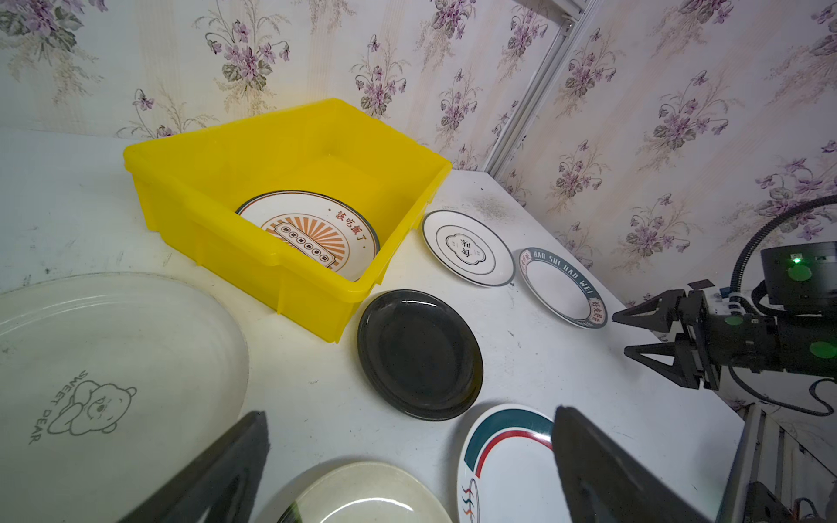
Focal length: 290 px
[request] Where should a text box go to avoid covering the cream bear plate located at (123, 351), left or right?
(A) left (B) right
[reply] (B)
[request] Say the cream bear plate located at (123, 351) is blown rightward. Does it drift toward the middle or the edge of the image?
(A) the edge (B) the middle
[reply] (B)
